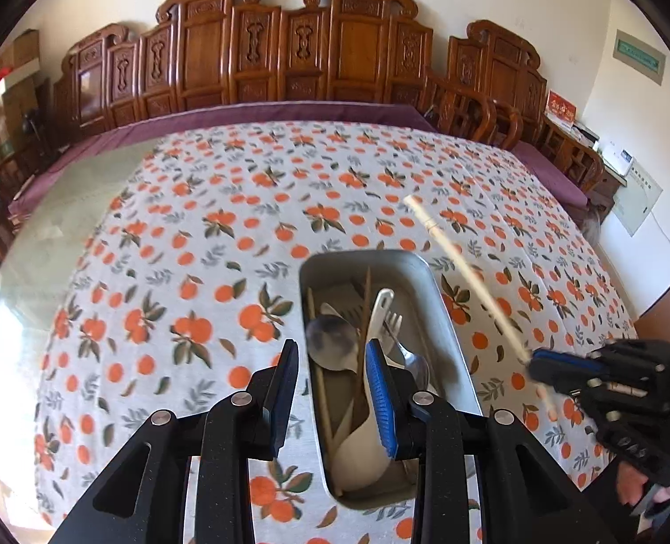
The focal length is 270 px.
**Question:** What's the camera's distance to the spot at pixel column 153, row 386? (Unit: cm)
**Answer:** 19.8cm

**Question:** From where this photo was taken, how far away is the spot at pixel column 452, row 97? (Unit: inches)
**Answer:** 32.7in

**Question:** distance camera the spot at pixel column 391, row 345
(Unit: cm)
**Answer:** 24.0cm

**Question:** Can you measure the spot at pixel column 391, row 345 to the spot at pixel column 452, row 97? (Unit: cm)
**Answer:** 103.5cm

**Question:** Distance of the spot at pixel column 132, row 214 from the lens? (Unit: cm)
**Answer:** 34.1cm

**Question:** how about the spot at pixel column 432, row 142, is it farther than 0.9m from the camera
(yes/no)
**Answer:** no

